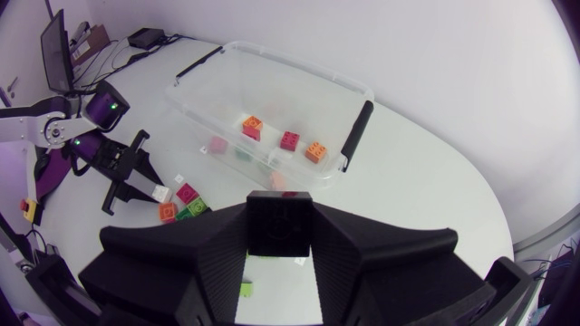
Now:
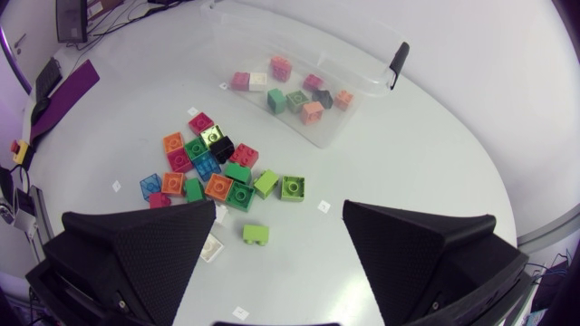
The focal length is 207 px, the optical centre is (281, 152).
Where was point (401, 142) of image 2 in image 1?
[378, 185]
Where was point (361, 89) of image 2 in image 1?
[309, 184]
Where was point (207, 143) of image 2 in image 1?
[194, 213]
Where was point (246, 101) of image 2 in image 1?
[226, 166]
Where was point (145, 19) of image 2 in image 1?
[127, 68]
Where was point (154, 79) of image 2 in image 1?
hidden
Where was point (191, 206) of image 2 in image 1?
on the gripper
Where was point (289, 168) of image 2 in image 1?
hidden
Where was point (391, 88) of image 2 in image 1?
[343, 170]
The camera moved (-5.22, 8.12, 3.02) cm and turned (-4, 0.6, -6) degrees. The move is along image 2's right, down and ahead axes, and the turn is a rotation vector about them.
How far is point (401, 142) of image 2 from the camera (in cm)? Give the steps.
Match in image 1: (378, 185)
Lens distortion: too large to triangulate
Depth by eye ≈ 36.5 cm
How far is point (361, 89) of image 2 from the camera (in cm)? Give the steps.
Match in image 1: (309, 184)
Lens distortion: too large to triangulate
Depth by eye ≈ 17.9 cm
